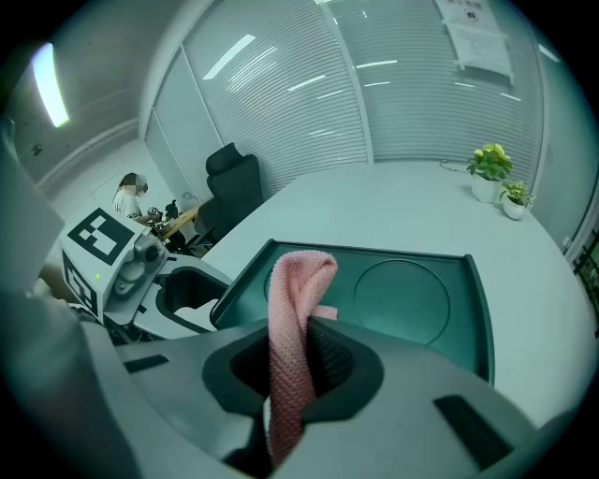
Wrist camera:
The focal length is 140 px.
Find the distance between the spot at (x=370, y=194) and the round impression at (x=401, y=298).
(a) 14.5 in (b) 26.6 in (c) 7.9 in (d) 4.3 in
Answer:
a
Find the distance between the spot at (x=197, y=283) and the spot at (x=287, y=364).
(a) 3.3 in (b) 5.8 in
Answer:
b
Find the distance between the spot at (x=417, y=291) and the spot at (x=255, y=343).
(a) 4.9 in (b) 8.6 in (c) 25.8 in (d) 14.9 in
Answer:
a
Find the distance between the spot at (x=171, y=262) and the spot at (x=230, y=164).
(a) 11.2 in (b) 41.4 in (c) 21.5 in
Answer:
b
What's the range from the camera to the spot at (x=255, y=343)?
(a) 2.5 in (b) 1.2 in
Answer:
a
State how much farther from the camera the round impression at (x=401, y=298) is than the spot at (x=287, y=364).
(a) 1.0 in (b) 0.5 in (c) 0.2 in
Answer:
a
how far away is the spot at (x=197, y=283) from the camera in this shot
(a) 11.0 in (b) 20.1 in (c) 36.9 in (d) 6.0 in
Answer:
d
